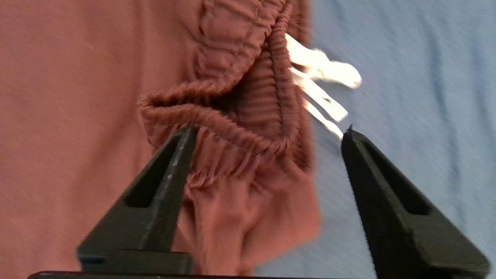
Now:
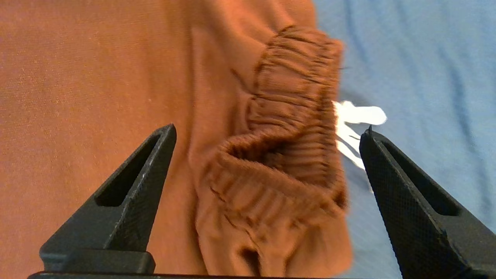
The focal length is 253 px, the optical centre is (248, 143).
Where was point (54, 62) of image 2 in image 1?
out of view
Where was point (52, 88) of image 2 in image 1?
out of view
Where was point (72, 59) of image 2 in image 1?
out of view
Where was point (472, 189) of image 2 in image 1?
[443, 159]
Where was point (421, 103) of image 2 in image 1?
[396, 68]
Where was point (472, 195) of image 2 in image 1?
[443, 165]
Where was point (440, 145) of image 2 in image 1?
[414, 113]
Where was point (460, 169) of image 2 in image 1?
[432, 138]
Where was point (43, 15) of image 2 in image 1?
out of view
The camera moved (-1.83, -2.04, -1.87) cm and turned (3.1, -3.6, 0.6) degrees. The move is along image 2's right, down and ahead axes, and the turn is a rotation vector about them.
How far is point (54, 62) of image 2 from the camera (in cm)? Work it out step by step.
In image 1: out of view, so can't triangulate
Depth ≈ 17.3 cm
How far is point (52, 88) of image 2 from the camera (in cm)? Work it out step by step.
In image 1: out of view, so can't triangulate
Depth ≈ 17.2 cm
